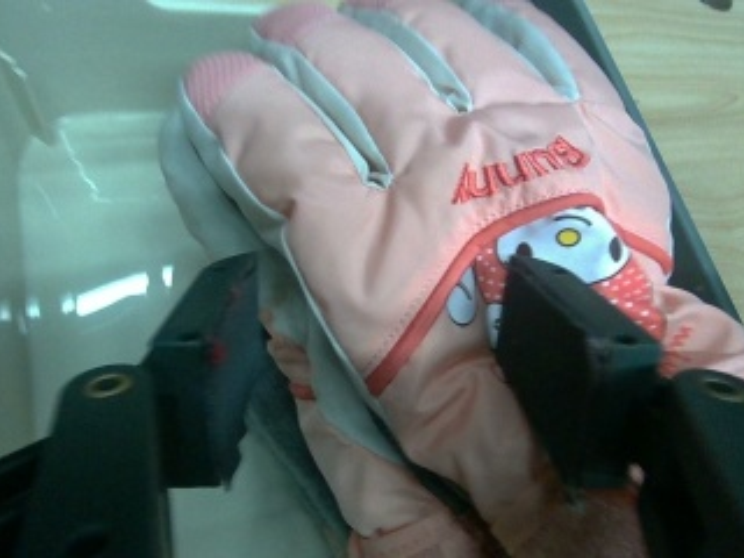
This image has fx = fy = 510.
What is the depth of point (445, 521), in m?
0.09
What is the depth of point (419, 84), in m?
0.10
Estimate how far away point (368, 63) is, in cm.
10.2
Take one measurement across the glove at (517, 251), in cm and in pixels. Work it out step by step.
True size ≈ 8.8 cm
Edges: (285, 370), (662, 178)
Apparent size = √((662 - 285)² + (370 - 178)²) = 423 px
